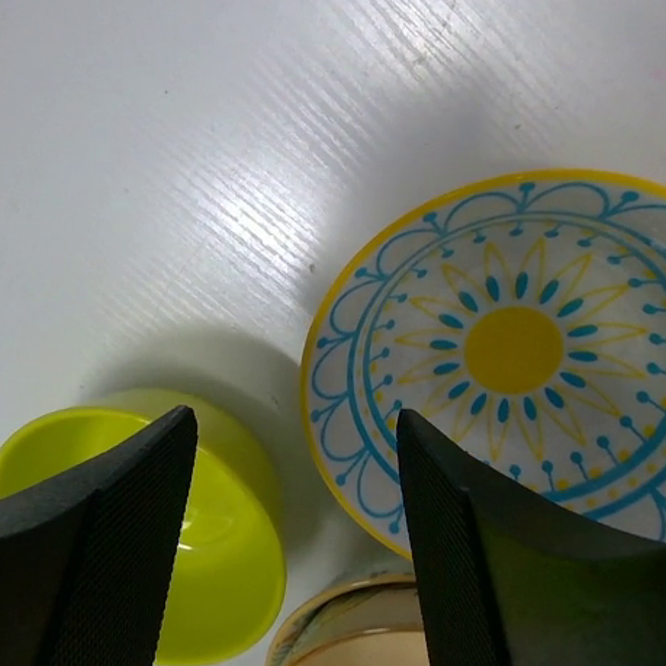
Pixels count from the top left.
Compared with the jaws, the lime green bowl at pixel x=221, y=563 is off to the left.
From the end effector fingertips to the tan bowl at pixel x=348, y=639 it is 71 mm.
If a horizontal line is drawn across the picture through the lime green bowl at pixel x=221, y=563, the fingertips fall above it.
